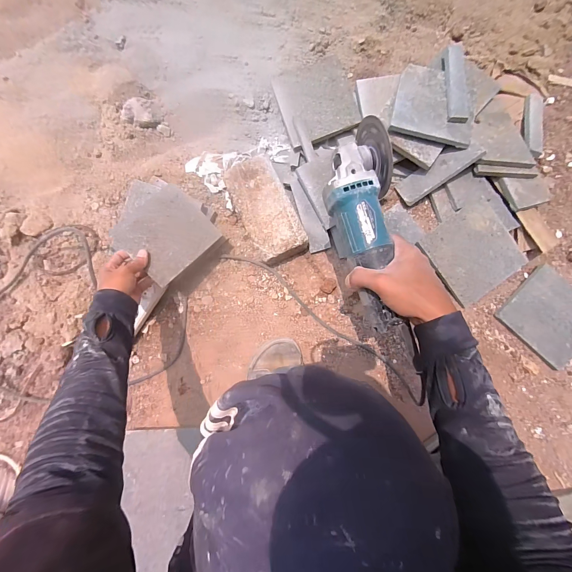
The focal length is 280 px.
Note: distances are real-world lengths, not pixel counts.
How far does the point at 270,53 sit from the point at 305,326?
1.907 ft

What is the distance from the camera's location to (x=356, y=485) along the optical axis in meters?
0.120

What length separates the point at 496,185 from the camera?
561mm

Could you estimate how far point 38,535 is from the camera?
0.651 feet

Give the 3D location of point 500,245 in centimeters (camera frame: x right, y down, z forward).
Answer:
(41.0, -7.8, 54.1)

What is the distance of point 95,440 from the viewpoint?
0.305m

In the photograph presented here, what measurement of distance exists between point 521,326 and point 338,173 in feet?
1.520

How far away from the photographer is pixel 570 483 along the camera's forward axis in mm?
517

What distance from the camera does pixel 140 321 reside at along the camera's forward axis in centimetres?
57.1

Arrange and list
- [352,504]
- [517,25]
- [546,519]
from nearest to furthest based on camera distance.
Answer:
[352,504] < [546,519] < [517,25]

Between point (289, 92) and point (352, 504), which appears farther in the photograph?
point (289, 92)

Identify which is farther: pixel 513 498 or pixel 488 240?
pixel 488 240

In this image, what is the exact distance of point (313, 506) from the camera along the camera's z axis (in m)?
0.117

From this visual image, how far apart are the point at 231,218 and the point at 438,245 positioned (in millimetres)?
418

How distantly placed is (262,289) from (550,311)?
54.8cm

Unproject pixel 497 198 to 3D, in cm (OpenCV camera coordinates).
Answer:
(41.2, -17.2, 55.1)

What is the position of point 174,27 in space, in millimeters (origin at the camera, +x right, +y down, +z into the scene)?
(-239, -554, 605)

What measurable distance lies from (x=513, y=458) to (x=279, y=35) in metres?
0.814

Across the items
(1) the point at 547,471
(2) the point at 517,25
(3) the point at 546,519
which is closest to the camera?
(3) the point at 546,519

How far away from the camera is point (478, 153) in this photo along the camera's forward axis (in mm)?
512

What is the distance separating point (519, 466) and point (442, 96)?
23.06 inches

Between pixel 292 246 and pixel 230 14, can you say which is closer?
pixel 292 246

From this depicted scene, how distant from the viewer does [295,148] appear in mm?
583
